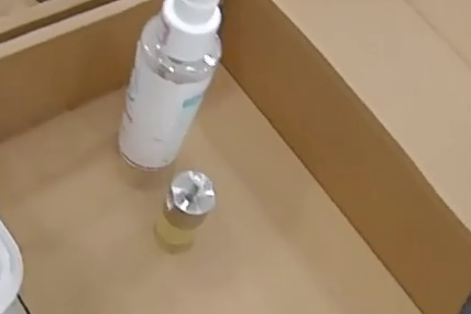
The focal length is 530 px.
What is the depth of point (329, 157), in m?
0.34
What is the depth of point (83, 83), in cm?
32.9
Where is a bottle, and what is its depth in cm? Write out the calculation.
Pixel: (168, 72)
Edge pixels: (137, 47), (214, 73)
Size in pixels = sqrt((214 - 137)^2 + (73 - 47)^2) = 81 px
Actual size ≈ 4.0 cm
Depth = focal length * actual size / size in pixels = 530 * 4.0 / 81 = 26.2 cm
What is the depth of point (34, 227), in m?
0.31
